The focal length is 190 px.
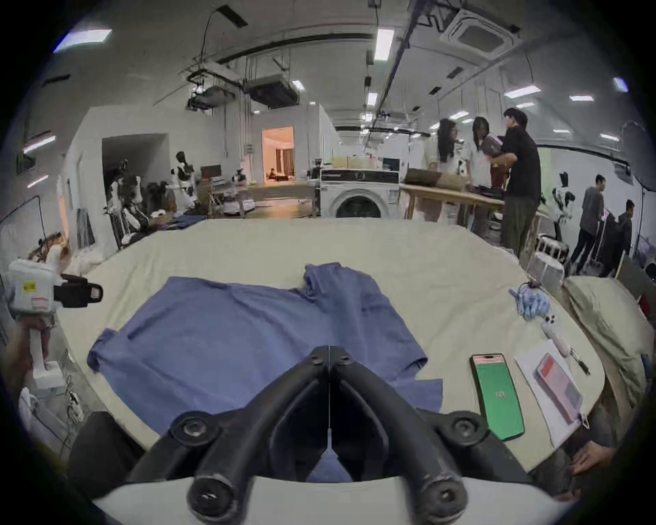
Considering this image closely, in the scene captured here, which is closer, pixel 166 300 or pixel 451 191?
pixel 166 300

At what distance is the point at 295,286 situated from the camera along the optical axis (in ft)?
1.50

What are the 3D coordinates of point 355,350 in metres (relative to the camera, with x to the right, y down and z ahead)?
(0.042, 0.135, 0.278)

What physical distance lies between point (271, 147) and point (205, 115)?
8.218 feet

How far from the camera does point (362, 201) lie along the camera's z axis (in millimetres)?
1394

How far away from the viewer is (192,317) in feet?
1.10

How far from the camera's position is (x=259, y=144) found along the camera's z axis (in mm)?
5454

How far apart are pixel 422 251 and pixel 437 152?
1.66 metres

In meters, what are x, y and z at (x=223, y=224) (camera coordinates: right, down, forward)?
(-0.625, -0.232, 1.043)

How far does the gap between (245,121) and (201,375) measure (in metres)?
6.96

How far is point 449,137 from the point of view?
1.47m

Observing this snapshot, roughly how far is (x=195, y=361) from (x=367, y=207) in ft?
4.62

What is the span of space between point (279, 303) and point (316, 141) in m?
6.30

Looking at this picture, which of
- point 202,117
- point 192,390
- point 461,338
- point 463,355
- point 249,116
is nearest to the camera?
point 192,390

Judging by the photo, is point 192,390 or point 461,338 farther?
point 461,338

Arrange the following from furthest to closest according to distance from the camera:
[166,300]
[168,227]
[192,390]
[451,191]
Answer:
[451,191]
[168,227]
[166,300]
[192,390]

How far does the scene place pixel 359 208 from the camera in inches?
56.34

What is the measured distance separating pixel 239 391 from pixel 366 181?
1383mm

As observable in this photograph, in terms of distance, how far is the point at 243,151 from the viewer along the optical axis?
507.9 cm

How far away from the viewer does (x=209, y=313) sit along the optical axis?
34.9cm

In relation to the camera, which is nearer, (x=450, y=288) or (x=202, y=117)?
(x=450, y=288)

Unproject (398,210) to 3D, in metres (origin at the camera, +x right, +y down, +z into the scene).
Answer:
(0.531, -0.399, 1.373)

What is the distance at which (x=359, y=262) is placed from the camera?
56.9 centimetres
